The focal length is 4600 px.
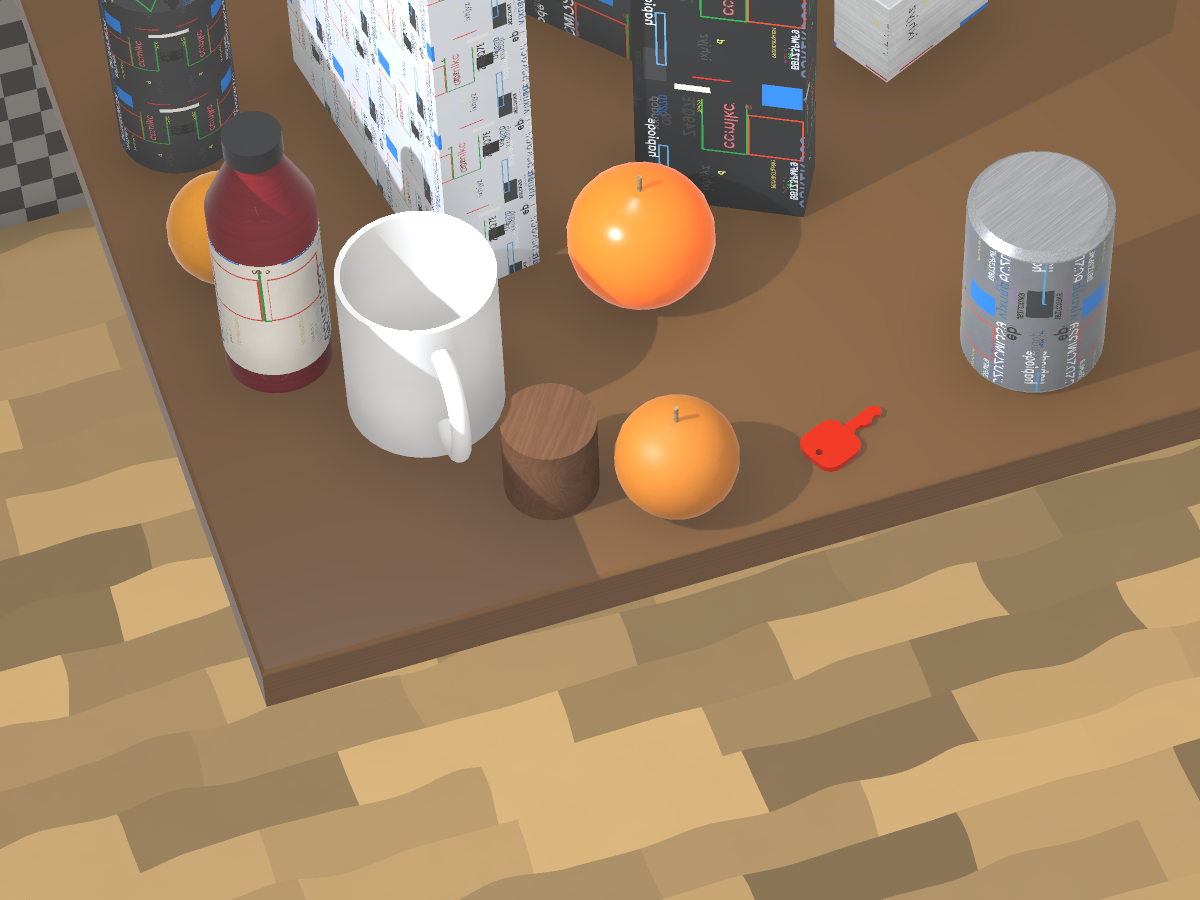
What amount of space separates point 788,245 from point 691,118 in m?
0.09

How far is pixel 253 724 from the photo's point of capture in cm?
333.1

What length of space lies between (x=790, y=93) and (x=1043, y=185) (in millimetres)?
148

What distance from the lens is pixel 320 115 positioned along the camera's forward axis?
248.6 centimetres

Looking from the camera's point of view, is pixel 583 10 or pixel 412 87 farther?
pixel 583 10

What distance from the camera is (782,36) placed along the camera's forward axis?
7.627 feet

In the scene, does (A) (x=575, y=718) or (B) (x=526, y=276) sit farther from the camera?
(A) (x=575, y=718)

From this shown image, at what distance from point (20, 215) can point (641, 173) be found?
135.6 cm

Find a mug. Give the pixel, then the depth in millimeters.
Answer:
(428,368), 2282 millimeters

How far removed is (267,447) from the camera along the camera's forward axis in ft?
7.69

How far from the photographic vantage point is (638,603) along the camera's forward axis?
338.9cm

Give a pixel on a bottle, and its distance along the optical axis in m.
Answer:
(267, 260), 2.285 m

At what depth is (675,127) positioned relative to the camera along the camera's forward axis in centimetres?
239.4

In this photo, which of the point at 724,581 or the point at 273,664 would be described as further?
the point at 724,581

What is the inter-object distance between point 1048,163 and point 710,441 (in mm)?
222

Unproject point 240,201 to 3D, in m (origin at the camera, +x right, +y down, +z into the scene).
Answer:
(-0.177, -0.123, 2.266)

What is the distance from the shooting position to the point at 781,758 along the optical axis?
330.1 cm

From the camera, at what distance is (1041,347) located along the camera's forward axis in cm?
232.0

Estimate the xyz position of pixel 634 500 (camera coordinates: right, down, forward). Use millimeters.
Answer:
(17, 25, 2290)
